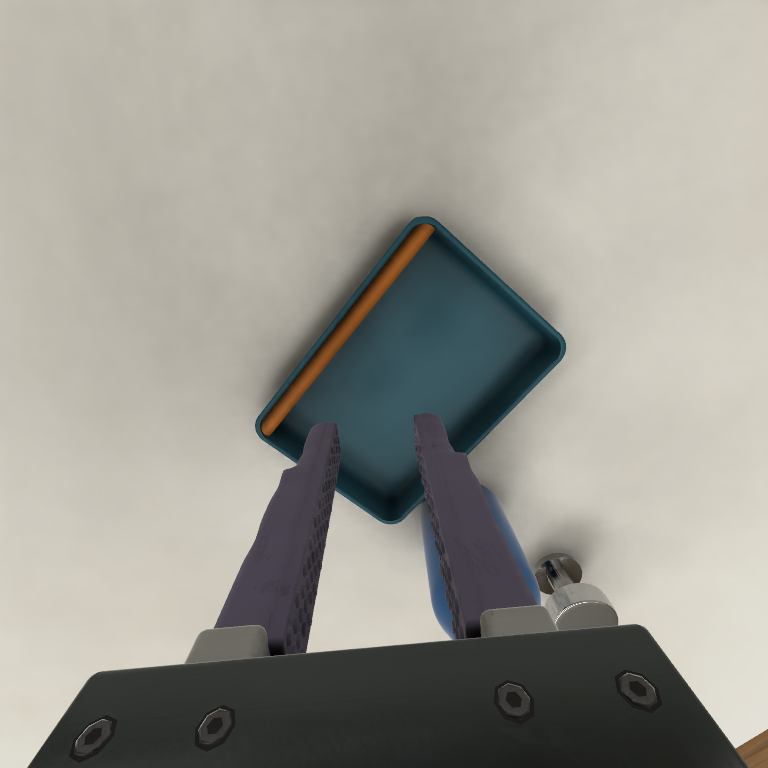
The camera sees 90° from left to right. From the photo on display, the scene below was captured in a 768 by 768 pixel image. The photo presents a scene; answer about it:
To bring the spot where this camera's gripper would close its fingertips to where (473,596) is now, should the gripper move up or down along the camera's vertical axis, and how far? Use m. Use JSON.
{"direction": "down", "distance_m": 0.019}

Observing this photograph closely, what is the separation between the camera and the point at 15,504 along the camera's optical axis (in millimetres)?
244

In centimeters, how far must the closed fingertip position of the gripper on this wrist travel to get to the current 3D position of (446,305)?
8.2

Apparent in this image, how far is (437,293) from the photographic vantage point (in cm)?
20.1

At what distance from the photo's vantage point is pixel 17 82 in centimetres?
17.6

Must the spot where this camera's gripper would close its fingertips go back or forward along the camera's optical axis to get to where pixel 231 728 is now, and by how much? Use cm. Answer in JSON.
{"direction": "back", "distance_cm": 12.0}

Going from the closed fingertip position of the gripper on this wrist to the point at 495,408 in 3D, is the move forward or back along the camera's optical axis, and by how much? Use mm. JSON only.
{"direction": "forward", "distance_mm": 41}

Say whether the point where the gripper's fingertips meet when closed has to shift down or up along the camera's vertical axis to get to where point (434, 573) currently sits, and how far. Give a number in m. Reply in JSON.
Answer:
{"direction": "down", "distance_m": 0.070}

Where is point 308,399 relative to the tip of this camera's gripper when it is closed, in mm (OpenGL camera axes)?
(-40, 14, -53)

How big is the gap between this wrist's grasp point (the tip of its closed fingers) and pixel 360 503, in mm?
67

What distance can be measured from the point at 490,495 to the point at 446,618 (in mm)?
77

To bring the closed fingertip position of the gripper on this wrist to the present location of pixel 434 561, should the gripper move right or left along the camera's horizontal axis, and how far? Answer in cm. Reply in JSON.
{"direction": "right", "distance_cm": 2.8}

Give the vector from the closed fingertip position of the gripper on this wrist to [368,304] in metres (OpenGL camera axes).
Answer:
(-0.004, 0.061, -0.016)

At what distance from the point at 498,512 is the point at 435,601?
0.06 metres

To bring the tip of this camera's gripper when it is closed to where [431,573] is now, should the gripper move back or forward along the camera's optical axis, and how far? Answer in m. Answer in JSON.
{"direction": "forward", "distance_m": 0.023}

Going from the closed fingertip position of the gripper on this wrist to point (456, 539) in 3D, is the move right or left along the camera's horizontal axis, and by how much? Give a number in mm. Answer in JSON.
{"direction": "right", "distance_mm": 20}

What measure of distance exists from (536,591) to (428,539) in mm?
58

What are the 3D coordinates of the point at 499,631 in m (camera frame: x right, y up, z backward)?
(0.020, -0.042, -0.065)

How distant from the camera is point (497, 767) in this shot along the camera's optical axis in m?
0.04

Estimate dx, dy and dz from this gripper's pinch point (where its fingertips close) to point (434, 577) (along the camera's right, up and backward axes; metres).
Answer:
(0.028, -0.071, -0.018)
